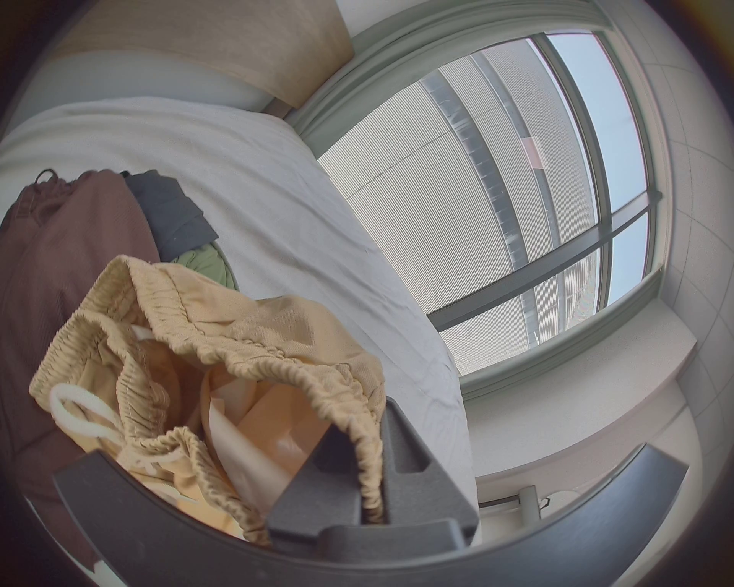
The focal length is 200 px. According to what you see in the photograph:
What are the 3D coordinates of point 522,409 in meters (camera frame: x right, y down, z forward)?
(1.477, 1.099, 1.406)

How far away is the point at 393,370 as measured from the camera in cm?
55.0

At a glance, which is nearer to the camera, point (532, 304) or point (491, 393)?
point (532, 304)

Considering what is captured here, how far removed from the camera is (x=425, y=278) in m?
1.349

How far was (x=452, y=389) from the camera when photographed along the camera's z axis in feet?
3.524

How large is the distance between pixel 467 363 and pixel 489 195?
4.587 feet

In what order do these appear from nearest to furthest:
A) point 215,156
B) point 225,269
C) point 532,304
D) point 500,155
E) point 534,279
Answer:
point 225,269 < point 215,156 < point 500,155 < point 534,279 < point 532,304

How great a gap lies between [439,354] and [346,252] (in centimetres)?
87.2

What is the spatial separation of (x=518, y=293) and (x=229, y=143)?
167.3cm

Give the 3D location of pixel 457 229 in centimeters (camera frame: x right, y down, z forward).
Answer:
(56.3, -40.1, 113.5)

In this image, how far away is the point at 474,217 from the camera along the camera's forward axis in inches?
42.55

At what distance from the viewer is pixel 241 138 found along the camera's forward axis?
1.298 ft

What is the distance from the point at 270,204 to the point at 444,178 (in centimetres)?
97.6

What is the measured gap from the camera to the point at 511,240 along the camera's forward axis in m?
1.133

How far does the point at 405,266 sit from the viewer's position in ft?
4.293

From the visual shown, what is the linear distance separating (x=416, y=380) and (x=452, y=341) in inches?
38.73

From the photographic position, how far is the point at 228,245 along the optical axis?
271 millimetres

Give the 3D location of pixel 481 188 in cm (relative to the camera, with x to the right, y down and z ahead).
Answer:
(67.5, -61.8, 97.9)

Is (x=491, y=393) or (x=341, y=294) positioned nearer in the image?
(x=341, y=294)

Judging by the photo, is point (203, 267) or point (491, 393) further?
point (491, 393)

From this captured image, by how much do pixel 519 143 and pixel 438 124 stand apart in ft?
1.667

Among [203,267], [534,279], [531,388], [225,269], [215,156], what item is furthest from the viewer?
[531,388]

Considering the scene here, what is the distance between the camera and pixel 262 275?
0.313m
